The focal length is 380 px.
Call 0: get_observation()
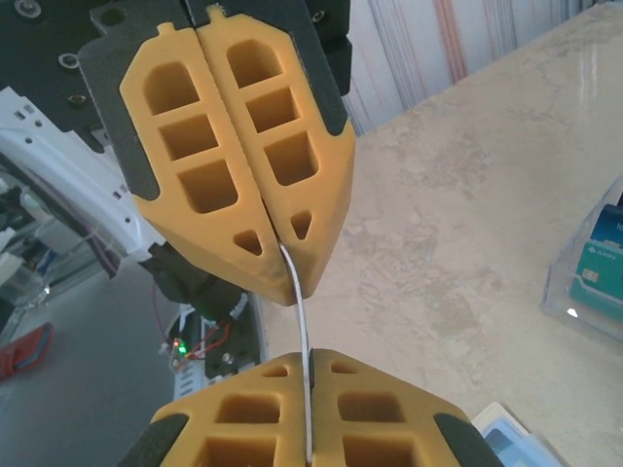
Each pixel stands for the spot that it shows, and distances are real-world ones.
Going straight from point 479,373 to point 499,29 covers 657mm.
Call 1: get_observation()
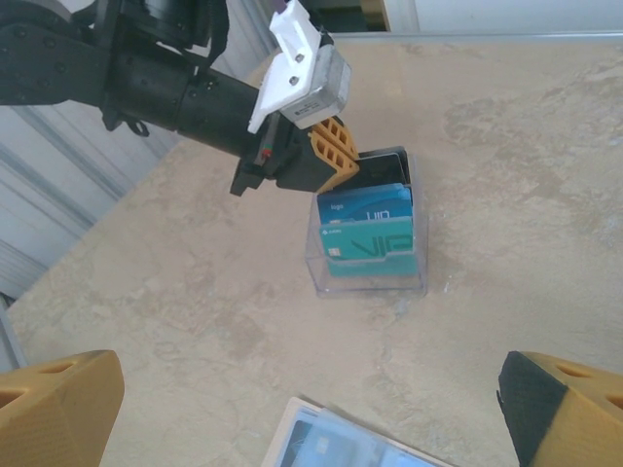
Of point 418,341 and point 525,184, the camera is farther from point 525,184.
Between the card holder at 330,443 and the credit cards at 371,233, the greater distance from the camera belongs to the credit cards.
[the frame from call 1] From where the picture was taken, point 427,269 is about 355mm away.
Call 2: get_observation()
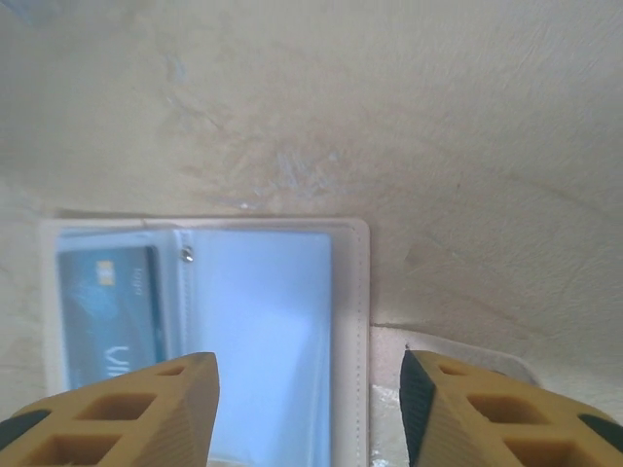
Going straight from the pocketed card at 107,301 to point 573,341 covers 192mm.
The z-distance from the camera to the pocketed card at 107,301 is 182mm.
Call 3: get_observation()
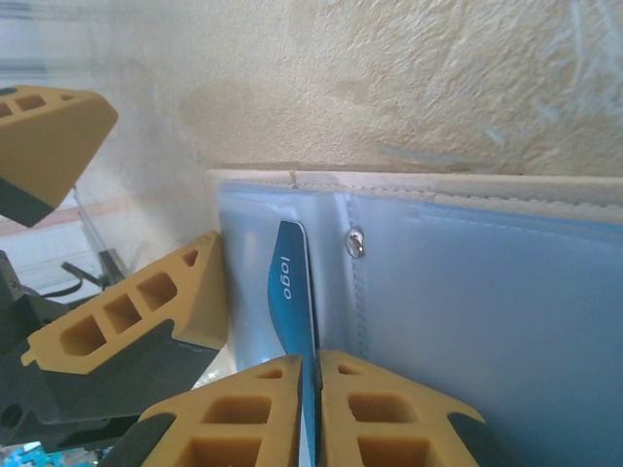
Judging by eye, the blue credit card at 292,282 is 110mm from the camera.
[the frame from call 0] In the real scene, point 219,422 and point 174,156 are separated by 58mm, point to point.
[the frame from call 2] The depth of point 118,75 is 178mm.
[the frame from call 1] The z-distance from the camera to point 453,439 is 268mm.
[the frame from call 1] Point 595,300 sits 286mm from the camera.
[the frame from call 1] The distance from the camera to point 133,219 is 612mm.
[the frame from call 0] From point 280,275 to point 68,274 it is 940mm.
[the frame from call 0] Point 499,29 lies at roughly 703mm from the camera.
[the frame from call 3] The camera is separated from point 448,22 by 60mm.
